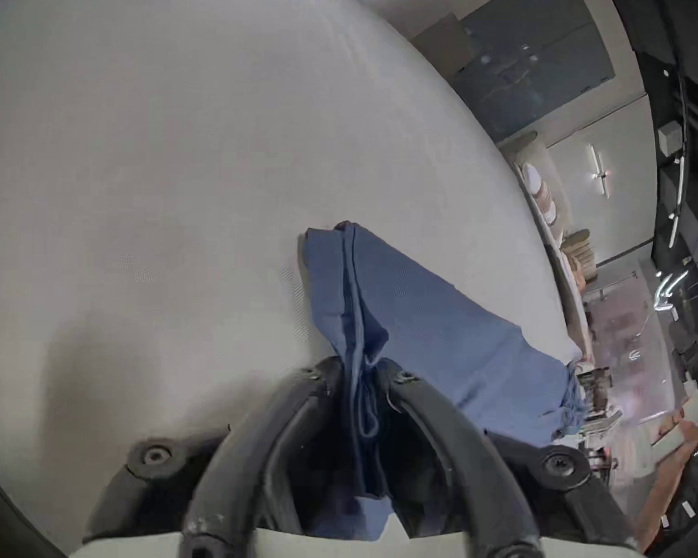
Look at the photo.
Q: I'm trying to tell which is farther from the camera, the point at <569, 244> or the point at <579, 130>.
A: point at <569, 244>
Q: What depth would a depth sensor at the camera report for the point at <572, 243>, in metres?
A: 3.31
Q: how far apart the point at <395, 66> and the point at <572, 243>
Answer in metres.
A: 4.77
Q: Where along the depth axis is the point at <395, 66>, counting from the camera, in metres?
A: 0.39
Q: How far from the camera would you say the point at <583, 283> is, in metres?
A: 3.84
